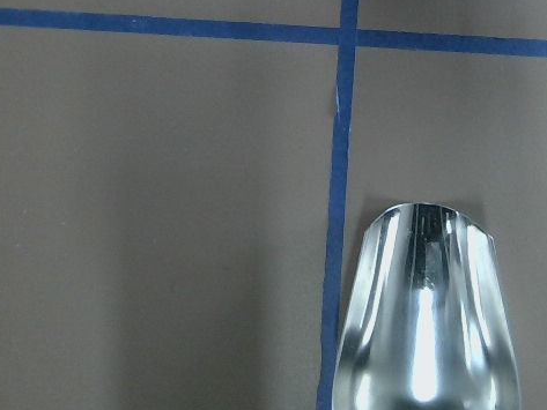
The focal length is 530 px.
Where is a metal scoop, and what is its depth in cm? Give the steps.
Position in the image: (429, 320)
Endpoints: (348, 307), (504, 307)
Size in the image = 504 - 348 = 156 px
Real size ≈ 8.9 cm
Distance from the camera = focal length * real size / size in the image = 530 * 8.9 / 156 = 30.2 cm
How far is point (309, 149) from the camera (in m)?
0.311
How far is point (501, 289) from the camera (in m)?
0.314
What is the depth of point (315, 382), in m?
0.315
